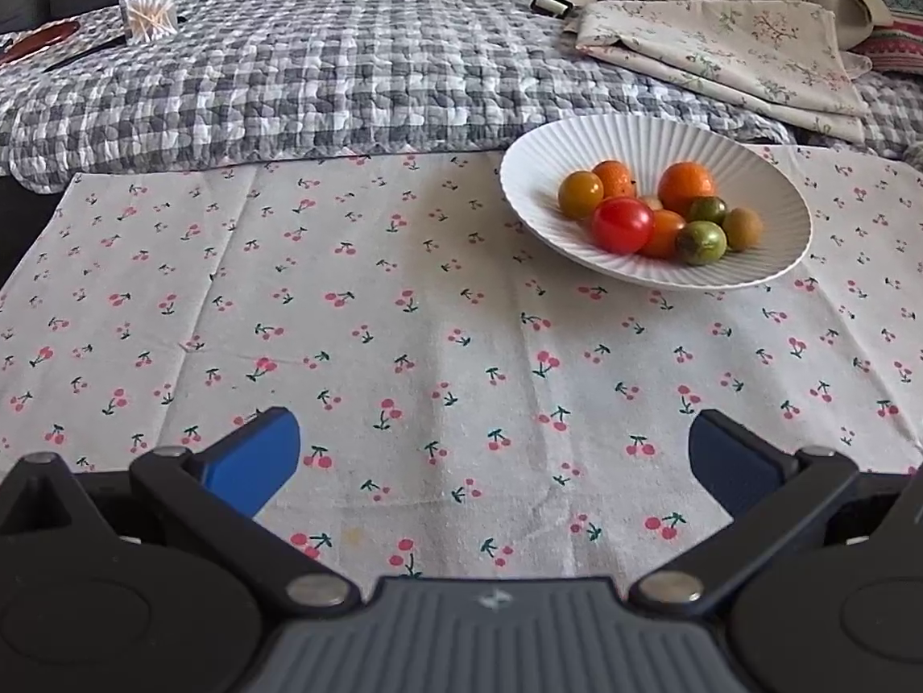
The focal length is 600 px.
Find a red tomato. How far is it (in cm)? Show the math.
Position in the image: (624, 220)
Endpoints: (590, 225), (653, 225)
Span in the image = 653 - 590 = 63 px
Physical span ≈ 3.9 cm
Distance = focal length * physical span / span in the image = 600 * 3.9 / 63 = 37.1 cm
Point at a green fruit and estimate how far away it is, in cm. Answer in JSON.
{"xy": [701, 242], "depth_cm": 34.9}
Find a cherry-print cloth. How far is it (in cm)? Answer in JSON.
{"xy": [494, 405], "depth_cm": 29.6}
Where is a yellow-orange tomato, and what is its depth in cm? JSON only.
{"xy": [611, 172], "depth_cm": 40.5}
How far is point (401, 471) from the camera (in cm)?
26.6
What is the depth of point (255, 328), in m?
0.334
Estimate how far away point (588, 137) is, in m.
0.460
